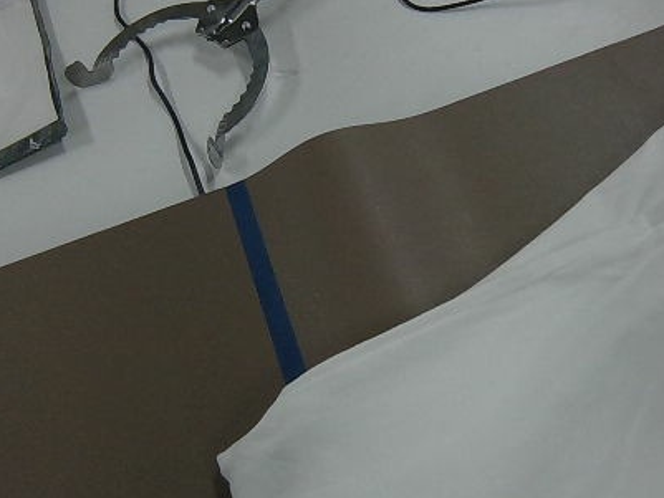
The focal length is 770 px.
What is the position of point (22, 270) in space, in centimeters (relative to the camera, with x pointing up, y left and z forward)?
(-1.0, 14.6, 37.7)

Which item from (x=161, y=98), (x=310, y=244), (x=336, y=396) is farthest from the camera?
(x=161, y=98)

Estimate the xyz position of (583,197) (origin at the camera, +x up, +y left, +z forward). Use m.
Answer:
(0.023, -0.113, 0.338)

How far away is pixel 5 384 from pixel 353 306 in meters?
0.155

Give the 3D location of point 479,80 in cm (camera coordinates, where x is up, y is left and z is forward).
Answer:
(11.7, -10.2, 52.6)

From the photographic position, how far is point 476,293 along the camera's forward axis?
1.066 feet

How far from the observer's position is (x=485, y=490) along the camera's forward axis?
0.283m

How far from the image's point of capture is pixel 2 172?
1.841 feet

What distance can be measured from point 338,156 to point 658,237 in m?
0.151

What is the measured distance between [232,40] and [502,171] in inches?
11.22

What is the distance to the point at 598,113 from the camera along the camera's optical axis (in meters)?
0.362

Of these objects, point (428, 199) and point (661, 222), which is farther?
point (428, 199)

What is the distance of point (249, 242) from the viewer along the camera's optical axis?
1.184ft

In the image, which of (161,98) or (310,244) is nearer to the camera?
(310,244)

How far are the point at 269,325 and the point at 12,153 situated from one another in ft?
1.030

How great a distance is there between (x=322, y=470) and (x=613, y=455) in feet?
0.358

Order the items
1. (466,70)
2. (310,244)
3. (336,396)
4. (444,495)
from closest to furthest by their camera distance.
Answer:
(444,495) → (336,396) → (310,244) → (466,70)

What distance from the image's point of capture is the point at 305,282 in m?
0.344

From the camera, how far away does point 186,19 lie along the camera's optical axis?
0.589 meters

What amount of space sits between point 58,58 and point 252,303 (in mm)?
367

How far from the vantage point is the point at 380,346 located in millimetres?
309

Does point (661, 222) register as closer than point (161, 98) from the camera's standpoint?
Yes

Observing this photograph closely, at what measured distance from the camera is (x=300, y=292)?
1.123 feet
